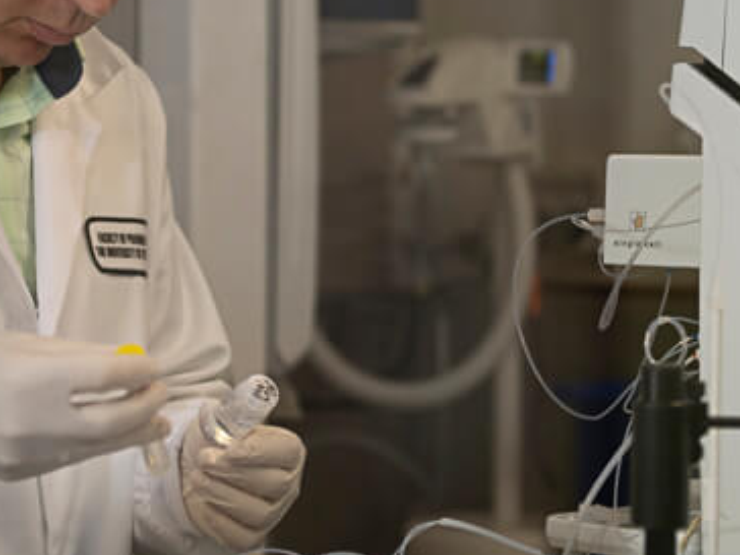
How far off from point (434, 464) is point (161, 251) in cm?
194

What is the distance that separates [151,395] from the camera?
4.64 feet

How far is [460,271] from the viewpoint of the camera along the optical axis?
152 inches

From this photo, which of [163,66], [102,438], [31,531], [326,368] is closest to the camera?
[102,438]

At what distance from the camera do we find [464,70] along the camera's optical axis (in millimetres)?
3714

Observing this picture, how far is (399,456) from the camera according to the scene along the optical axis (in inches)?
150

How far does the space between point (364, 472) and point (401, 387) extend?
0.16m

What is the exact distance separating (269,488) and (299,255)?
3.92 ft

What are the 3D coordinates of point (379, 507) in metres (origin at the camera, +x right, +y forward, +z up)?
(0.02, 3.77, -0.39)

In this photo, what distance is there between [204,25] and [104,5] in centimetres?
100

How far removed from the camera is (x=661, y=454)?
125 centimetres

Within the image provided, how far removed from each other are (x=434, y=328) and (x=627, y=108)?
54cm

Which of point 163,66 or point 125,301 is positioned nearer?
point 125,301

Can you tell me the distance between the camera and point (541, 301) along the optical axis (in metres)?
3.93

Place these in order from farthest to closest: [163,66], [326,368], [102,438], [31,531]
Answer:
[326,368], [163,66], [31,531], [102,438]

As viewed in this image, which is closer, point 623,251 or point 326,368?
point 623,251

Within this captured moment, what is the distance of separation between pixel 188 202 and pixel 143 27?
0.75ft

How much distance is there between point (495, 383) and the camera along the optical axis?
3794 millimetres

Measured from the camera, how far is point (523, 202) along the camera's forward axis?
367 cm

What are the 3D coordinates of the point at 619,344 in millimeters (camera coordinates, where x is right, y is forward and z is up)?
(452, 3983, -121)

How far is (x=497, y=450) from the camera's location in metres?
3.79

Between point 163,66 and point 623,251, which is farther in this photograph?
point 163,66

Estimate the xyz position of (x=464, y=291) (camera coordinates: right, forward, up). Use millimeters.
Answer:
(167, 3858, -25)
